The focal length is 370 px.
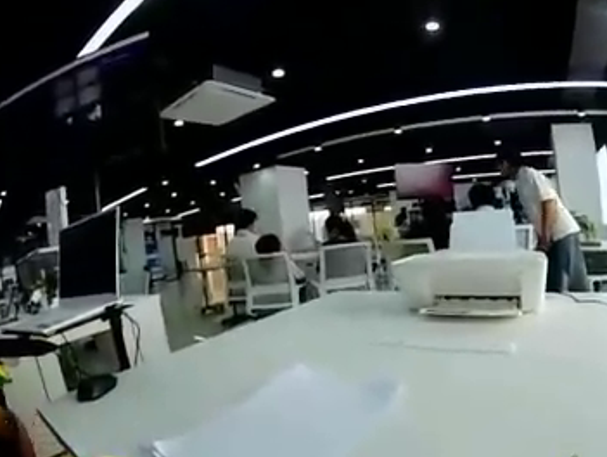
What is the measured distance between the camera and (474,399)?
40.9 cm

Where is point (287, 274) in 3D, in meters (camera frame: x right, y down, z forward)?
(-0.139, 0.406, 3.232)

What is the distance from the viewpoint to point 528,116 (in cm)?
481.5

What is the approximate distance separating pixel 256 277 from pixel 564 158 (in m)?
4.813

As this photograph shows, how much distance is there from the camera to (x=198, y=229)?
17.090ft

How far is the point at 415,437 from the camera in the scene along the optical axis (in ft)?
1.135

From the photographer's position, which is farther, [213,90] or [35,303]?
[213,90]

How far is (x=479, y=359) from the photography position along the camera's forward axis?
54.7 cm

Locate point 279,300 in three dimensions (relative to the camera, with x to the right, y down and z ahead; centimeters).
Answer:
(-22.5, 65.3, 329.1)

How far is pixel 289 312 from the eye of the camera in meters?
1.184

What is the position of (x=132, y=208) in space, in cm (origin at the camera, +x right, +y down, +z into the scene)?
(-269.4, -41.7, 533.2)

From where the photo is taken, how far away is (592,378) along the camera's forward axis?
1.240ft

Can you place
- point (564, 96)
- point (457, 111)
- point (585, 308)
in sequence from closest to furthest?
point (585, 308)
point (564, 96)
point (457, 111)

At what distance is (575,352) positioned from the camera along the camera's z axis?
485 millimetres

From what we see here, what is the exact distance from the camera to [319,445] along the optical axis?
35.8cm

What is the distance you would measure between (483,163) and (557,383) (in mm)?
5993

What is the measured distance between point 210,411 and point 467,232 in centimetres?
98.6

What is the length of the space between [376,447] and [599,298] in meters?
0.922

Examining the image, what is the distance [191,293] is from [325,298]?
432.2cm

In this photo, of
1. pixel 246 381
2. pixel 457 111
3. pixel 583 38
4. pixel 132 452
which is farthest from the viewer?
pixel 457 111

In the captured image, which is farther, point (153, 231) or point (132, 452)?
point (153, 231)

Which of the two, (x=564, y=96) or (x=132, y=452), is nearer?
(x=132, y=452)

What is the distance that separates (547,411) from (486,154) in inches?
240.06
